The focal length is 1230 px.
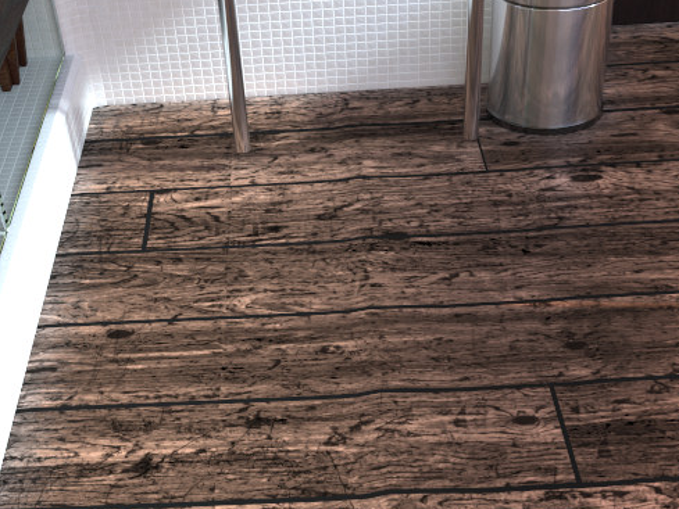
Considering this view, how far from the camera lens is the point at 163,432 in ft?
5.47

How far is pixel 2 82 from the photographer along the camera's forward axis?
1.92 meters

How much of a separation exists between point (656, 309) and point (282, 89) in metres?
0.99

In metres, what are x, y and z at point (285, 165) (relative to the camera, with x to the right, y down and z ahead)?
(-0.10, -0.16, 2.30)

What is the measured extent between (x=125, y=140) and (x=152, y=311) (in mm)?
599

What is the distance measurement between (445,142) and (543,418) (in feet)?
2.67

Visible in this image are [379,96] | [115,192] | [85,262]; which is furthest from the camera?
[379,96]

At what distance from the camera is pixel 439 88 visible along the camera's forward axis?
255 cm

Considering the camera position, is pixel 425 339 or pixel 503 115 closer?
pixel 425 339

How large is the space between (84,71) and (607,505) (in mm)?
1436

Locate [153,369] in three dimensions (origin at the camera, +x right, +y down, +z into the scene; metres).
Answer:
(-0.27, 0.17, 1.78)

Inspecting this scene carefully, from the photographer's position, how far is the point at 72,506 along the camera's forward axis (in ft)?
5.08

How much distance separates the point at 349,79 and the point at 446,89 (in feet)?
0.65

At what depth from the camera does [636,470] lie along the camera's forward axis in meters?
1.57

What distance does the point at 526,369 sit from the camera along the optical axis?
1753mm

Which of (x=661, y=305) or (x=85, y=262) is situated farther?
(x=85, y=262)

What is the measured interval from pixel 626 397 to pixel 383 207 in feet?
2.04

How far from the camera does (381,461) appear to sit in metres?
1.60

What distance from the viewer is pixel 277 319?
188 cm

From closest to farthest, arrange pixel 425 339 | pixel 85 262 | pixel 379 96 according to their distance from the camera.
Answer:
pixel 425 339, pixel 85 262, pixel 379 96

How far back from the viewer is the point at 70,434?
1.67 meters

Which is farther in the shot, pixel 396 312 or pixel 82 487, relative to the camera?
pixel 396 312

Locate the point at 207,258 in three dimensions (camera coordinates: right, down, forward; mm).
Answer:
(-218, 7, 2033)
